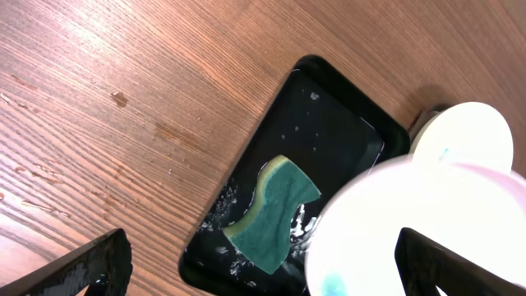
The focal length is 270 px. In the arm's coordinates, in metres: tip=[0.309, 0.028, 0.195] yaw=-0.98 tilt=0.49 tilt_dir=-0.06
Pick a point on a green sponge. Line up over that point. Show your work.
Green sponge: pixel (275, 217)
Where the gripper would land: (203, 165)
Gap right in the image ~ 0.086 m
Gap up in the image ~ -0.066 m
Image right, in the arm's axes = (cos(yaw), sin(yaw)) = (cos(-0.98), sin(-0.98)) = (0.557, -0.830)
Image up, in the arm's axes = (-sin(yaw), cos(yaw)) = (0.830, 0.557)
Move = gap right * image right + gap up * image up = 0.086 * (0.557, -0.830) + (-0.066) * (0.830, 0.557) = (-0.007, -0.108) m
Goal = tip + move = (0.309, 0.028) + (-0.007, -0.108) = (0.302, -0.080) m
Length of the move = sqrt((-0.007)**2 + (-0.108)**2) = 0.108 m
Lined up to begin with (within 0.02 m)? 0.108 >= 0.02, so no
